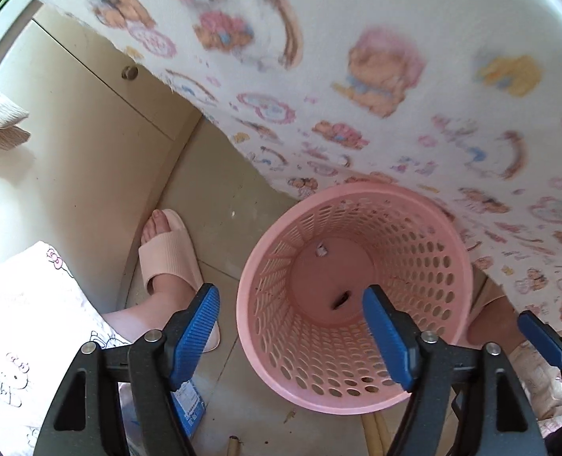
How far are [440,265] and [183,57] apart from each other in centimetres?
30.6

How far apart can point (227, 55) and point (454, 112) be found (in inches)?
3.53

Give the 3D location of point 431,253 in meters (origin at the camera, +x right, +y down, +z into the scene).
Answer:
(0.179, 0.031, 0.249)

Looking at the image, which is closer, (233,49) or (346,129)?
(233,49)

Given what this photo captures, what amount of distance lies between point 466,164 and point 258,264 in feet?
0.57

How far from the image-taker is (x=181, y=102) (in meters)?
0.34

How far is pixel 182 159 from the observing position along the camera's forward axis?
442mm

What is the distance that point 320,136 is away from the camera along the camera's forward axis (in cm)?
14.2

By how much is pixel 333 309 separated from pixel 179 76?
0.40 meters

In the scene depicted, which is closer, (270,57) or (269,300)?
(270,57)

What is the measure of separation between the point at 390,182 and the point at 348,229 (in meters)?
0.19

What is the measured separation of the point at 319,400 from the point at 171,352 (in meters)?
0.21

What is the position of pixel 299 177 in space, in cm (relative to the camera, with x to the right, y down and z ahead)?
(2.2, -5.8, 27.7)

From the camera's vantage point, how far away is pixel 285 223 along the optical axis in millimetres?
212

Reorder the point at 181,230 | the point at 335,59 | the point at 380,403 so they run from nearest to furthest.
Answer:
1. the point at 335,59
2. the point at 380,403
3. the point at 181,230

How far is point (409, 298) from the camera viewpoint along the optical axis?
308 mm

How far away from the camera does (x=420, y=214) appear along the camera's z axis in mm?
219

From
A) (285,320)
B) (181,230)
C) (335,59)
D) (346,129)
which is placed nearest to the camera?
(335,59)

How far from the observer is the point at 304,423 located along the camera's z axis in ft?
1.30

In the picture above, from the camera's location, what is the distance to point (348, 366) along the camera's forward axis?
278mm

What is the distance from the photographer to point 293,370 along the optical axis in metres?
0.24

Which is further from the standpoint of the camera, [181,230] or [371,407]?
[181,230]

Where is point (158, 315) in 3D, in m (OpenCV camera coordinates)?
(-0.166, 0.119, 0.285)
